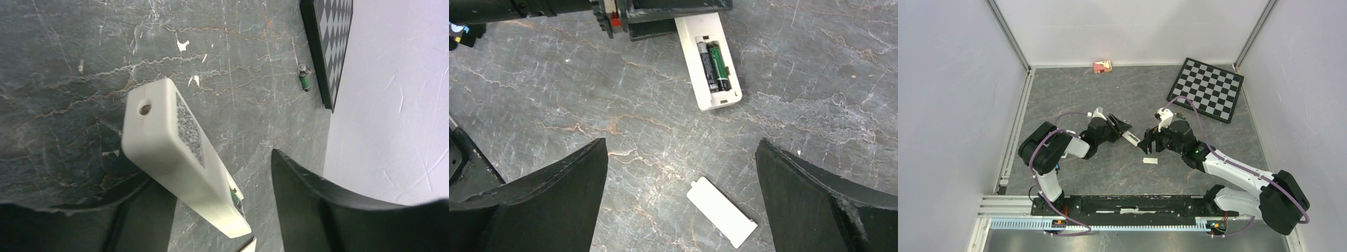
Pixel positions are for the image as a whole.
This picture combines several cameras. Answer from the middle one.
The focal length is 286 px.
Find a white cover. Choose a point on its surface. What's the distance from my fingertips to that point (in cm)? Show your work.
Where the fingertips would meet: at (681, 143), depth ~ 15.0 cm
White cover: at (721, 211), depth ~ 24.5 cm
Forward = object depth - fingertip depth = 24.5 - 15.0 = 9.5 cm
Right of the fingertips ~ 3.3 cm
Down from the fingertips ~ 6.9 cm
Distance = sqrt(forward**2 + right**2 + down**2) = sqrt(9.5**2 + 3.3**2 + 6.9**2) = 12.2 cm
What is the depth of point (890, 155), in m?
0.212
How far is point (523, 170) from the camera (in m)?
0.328
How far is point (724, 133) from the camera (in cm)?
25.7
